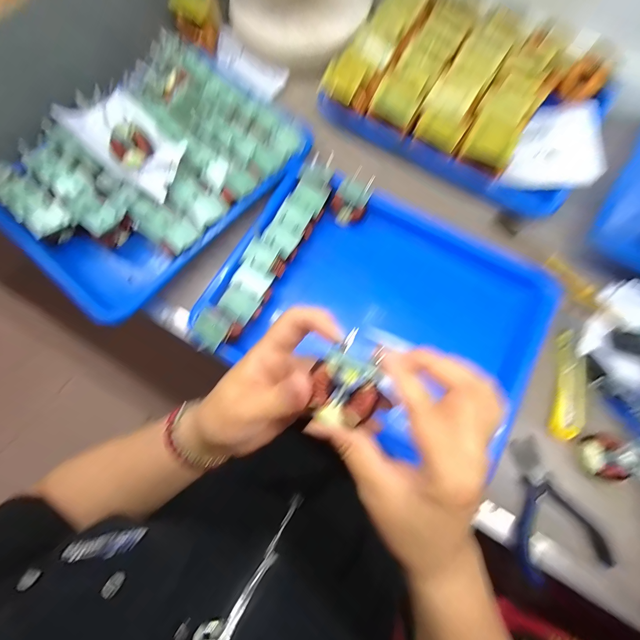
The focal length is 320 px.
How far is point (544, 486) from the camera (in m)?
0.294
